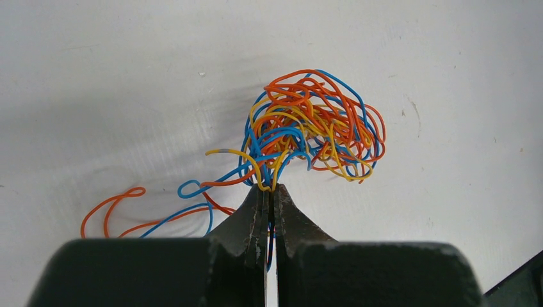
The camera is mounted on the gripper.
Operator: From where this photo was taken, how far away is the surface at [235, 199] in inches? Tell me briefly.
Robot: Roughly 8.4 inches.
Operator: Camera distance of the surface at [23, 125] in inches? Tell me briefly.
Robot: Maybe 6.5 inches.
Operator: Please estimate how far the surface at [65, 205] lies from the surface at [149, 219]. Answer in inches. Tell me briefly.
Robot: approx 1.9 inches
